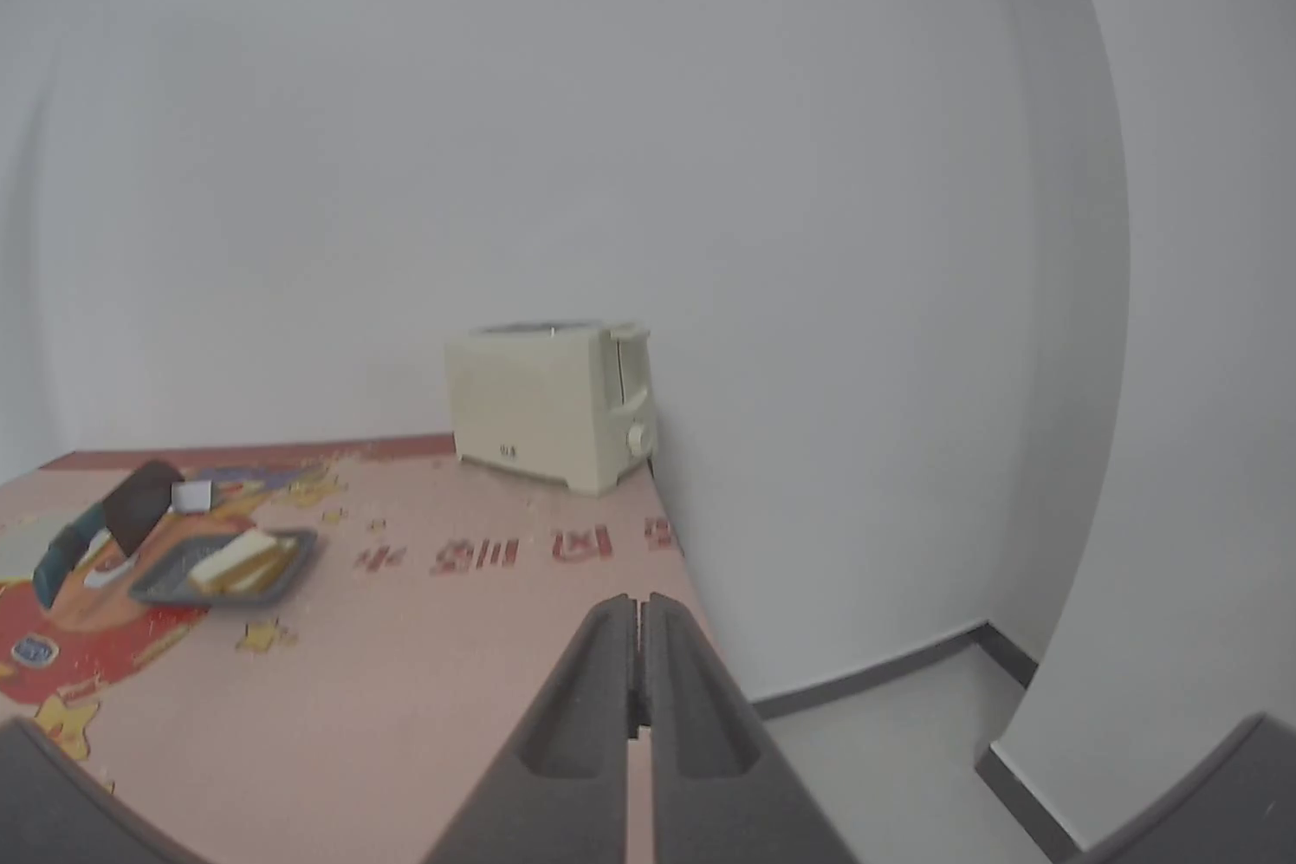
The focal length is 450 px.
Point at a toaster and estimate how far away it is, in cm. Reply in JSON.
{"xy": [548, 400], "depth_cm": 43.6}
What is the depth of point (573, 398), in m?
0.423
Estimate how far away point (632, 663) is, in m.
0.072
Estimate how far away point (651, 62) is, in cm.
59.6
